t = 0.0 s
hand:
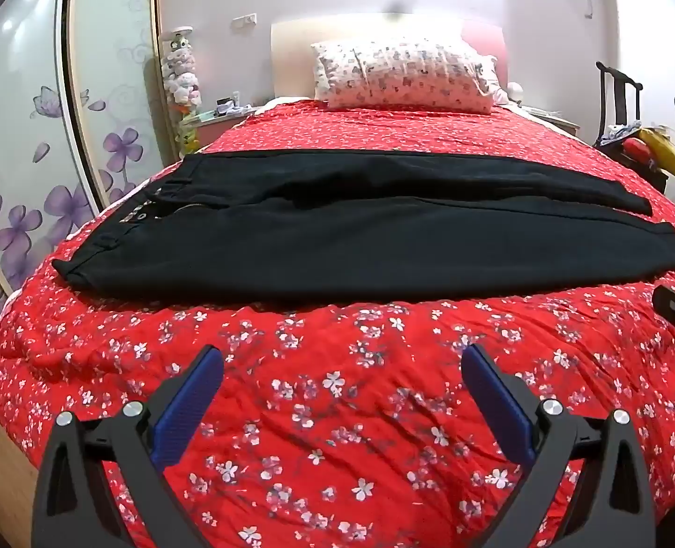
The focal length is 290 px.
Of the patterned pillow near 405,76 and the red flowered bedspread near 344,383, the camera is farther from the patterned pillow.
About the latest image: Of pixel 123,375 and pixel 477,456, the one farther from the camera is pixel 123,375.
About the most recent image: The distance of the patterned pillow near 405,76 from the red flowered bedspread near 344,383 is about 115 centimetres.
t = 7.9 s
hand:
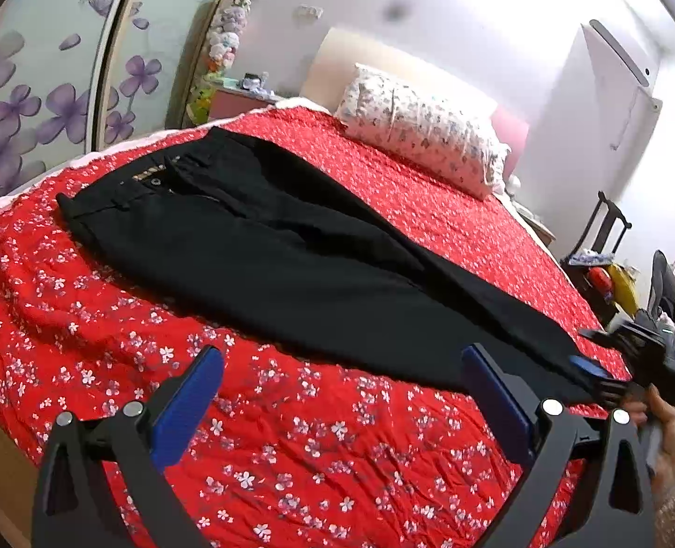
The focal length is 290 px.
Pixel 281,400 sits 18 centimetres from the camera.
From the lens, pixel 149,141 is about 45 centimetres away.
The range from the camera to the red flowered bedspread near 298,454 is 16 centimetres.
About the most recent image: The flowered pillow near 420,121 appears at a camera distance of 103 centimetres.
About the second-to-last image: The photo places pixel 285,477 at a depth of 11 centimetres.
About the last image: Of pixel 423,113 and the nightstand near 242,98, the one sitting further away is the nightstand near 242,98.
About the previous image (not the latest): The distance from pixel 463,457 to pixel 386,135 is 70 centimetres.
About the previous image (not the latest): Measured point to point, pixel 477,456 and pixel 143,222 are 45 centimetres apart.
